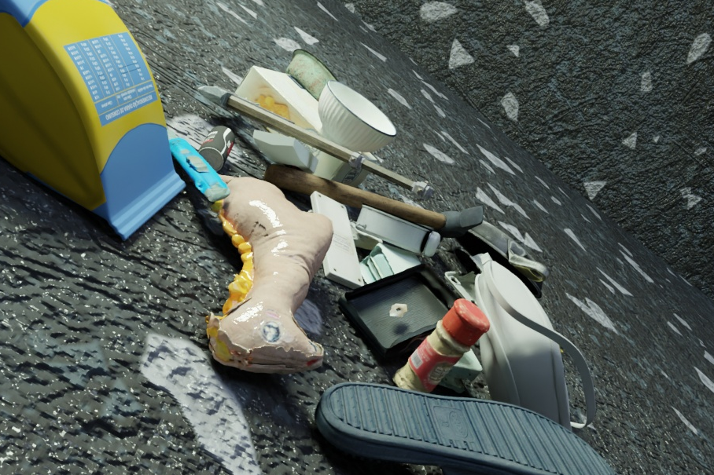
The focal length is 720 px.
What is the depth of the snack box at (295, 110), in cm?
106.6
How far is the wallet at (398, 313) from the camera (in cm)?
76.1
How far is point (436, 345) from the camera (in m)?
0.676
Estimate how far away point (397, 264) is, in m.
0.790
